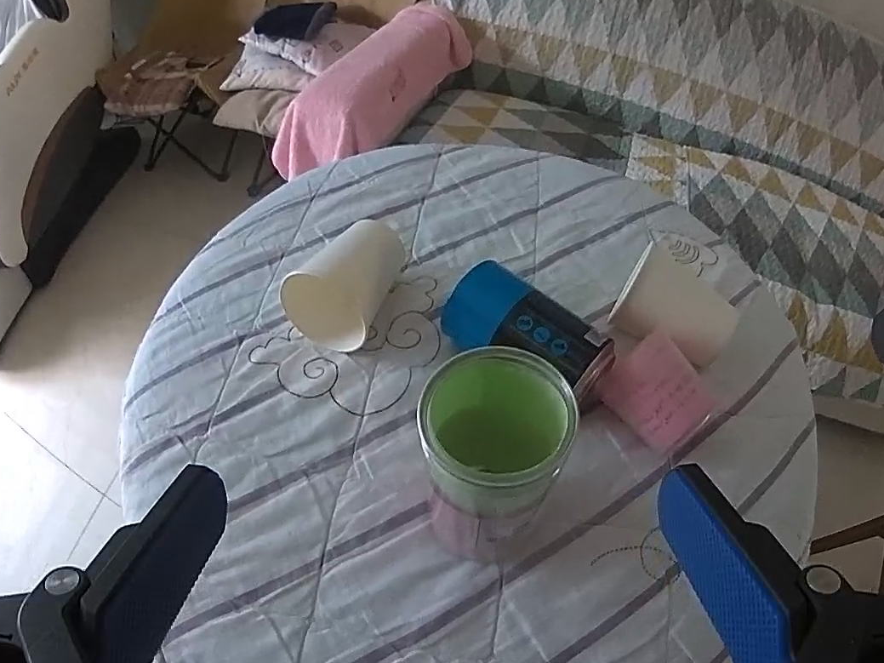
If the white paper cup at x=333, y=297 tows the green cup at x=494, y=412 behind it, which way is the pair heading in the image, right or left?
Left
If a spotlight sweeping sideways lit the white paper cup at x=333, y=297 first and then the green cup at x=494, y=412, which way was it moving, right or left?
Right
